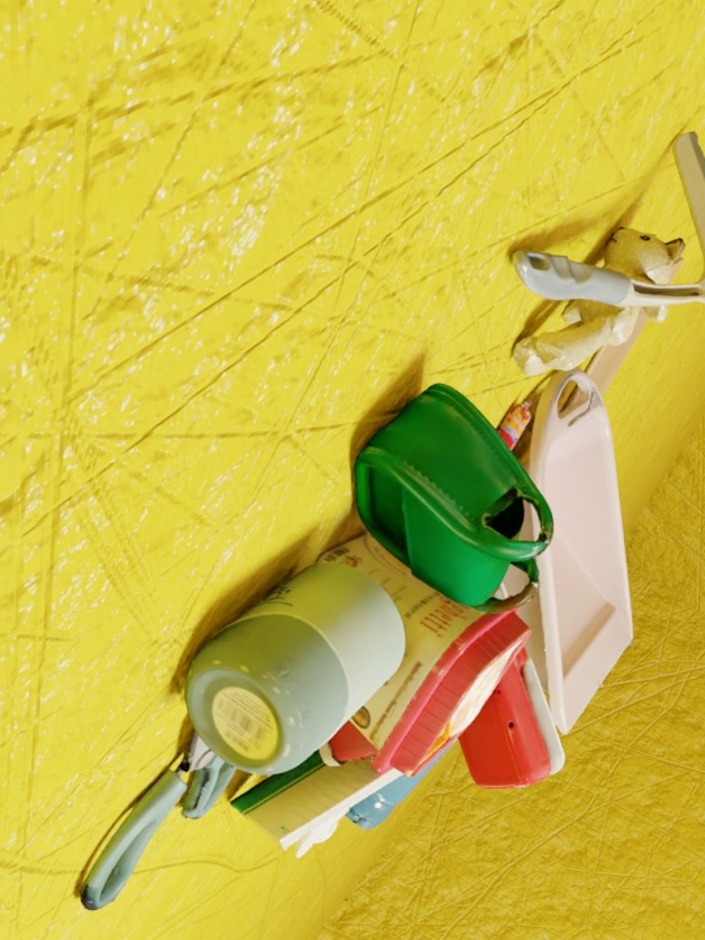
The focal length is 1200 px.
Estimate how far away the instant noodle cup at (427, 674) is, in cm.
75.9
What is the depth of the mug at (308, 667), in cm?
66.4
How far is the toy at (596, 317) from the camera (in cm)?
85.9
